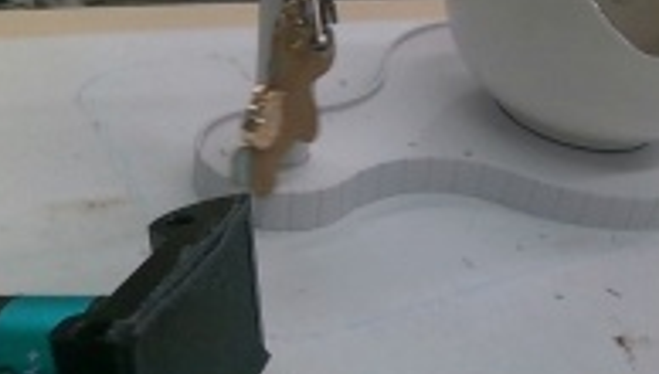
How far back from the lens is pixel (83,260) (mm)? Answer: 231 mm.
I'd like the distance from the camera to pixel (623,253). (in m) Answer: 0.26 m.
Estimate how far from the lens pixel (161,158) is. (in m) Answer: 0.28 m.
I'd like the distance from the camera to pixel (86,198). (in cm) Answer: 26 cm.
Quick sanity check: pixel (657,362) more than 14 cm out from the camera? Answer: Yep.
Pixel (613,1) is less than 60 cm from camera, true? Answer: Yep.
